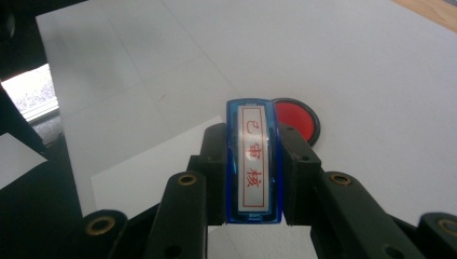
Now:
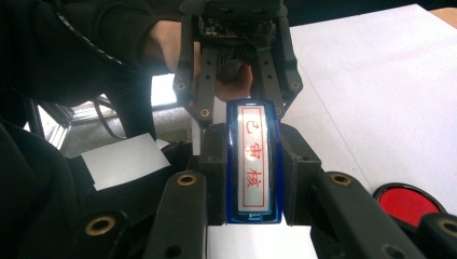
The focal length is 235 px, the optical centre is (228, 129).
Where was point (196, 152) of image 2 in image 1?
[68, 134]
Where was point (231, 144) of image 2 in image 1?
moved
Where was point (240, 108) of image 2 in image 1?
moved
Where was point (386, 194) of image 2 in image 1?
hidden
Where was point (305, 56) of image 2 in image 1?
[175, 4]
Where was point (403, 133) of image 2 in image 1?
[275, 55]
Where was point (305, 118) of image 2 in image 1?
[184, 65]
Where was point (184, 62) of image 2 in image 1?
out of view
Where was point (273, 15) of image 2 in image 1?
moved
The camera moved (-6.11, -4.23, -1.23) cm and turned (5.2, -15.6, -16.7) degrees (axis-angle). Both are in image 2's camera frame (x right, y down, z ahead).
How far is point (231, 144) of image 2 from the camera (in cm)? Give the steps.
Match in image 1: it moved, so can't triangulate
Depth by eye ≈ 9.1 cm
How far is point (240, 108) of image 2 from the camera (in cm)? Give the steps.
Match in image 1: it moved, so can't triangulate
Depth by eye ≈ 9.8 cm
